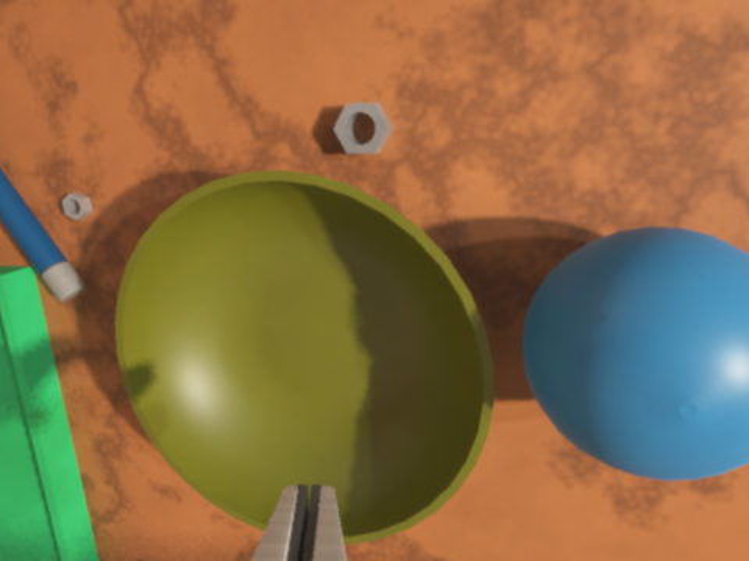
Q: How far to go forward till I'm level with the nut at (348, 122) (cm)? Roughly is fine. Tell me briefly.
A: Something like 10 cm.
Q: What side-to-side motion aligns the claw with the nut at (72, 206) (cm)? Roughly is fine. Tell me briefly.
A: Roughly 11 cm to the left for the nut at (72, 206).
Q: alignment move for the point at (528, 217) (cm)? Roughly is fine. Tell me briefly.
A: It needs 7 cm to the right and 4 cm up.
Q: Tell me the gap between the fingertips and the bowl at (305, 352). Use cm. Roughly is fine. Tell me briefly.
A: About 10 cm from the bowl.
